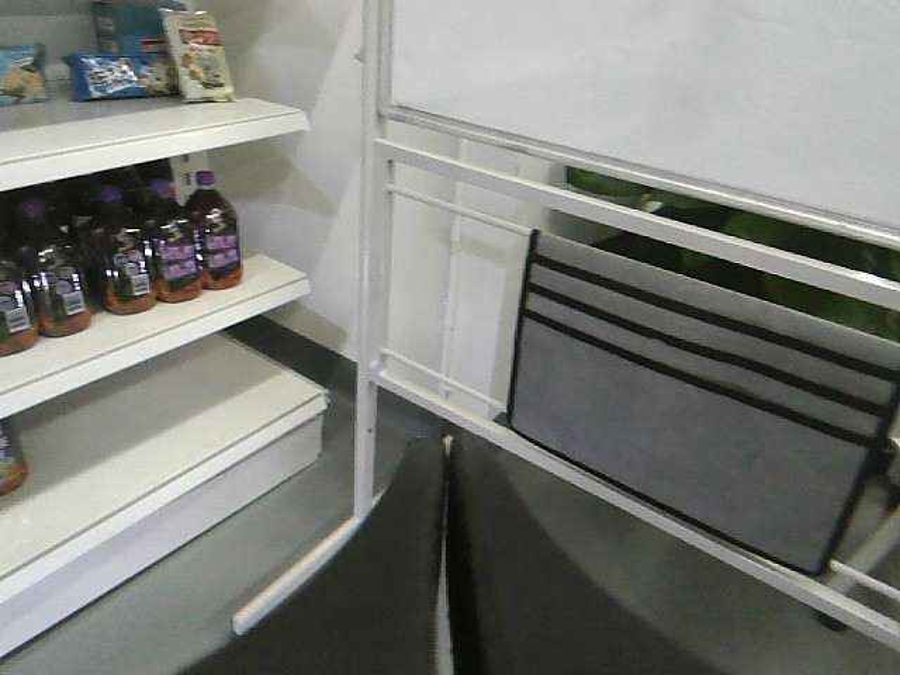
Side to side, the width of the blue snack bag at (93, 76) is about 7cm.
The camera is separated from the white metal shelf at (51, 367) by 100cm.
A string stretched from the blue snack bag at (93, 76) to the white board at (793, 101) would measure 103cm.
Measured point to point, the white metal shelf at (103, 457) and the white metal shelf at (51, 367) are 27cm apart.
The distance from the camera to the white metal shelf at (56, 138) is 94cm.
